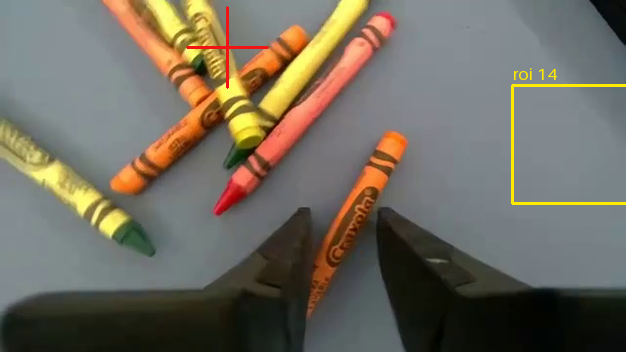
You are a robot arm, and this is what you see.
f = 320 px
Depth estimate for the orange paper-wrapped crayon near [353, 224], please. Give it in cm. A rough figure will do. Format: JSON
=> {"answer_cm": 10}
